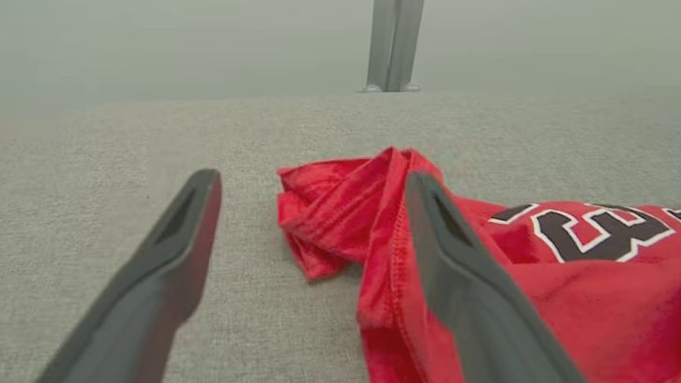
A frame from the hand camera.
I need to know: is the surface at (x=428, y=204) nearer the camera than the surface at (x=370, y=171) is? Yes
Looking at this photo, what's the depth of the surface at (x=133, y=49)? 65.4 cm
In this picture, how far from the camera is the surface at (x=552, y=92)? 47.0 cm
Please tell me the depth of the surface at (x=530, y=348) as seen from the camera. 6.9 cm
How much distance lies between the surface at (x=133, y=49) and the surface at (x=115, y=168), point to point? 42.3 cm
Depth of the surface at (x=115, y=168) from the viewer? 31.3 cm
